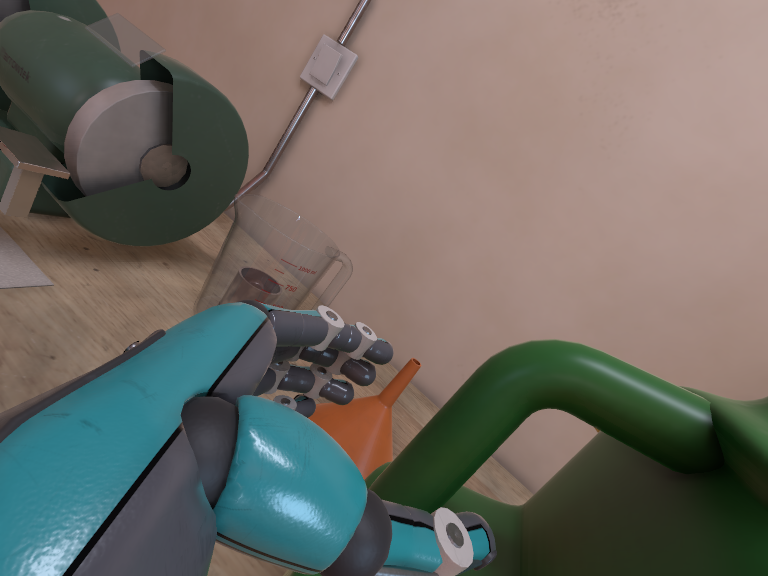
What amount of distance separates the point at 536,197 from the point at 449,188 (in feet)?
0.435

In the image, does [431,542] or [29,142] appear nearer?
[431,542]

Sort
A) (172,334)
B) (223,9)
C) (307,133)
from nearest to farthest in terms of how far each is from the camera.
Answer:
(172,334), (307,133), (223,9)

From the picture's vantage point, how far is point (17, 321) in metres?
0.274

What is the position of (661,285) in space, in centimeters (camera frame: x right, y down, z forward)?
(37.5, -0.3, 48.8)

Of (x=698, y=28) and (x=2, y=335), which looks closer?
(x=2, y=335)

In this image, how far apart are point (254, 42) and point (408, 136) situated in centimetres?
39.2

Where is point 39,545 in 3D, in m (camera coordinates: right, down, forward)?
(-0.032, 0.024, 0.033)

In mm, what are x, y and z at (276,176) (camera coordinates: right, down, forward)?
(-210, -217, 705)

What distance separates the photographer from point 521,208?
54.8 centimetres

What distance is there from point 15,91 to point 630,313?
762 mm

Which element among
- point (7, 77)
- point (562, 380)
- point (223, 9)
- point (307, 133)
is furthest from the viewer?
point (223, 9)

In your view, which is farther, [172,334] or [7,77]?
[7,77]

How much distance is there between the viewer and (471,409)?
0.401ft

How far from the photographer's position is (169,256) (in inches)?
18.87

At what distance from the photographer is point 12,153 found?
268 mm

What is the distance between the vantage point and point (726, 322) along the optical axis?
1.523 feet

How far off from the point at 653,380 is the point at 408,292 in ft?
1.669

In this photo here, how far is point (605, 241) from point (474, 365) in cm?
26.2

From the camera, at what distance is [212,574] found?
0.710ft

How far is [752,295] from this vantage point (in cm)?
45.5

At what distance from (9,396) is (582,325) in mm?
601

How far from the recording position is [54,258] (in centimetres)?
35.1
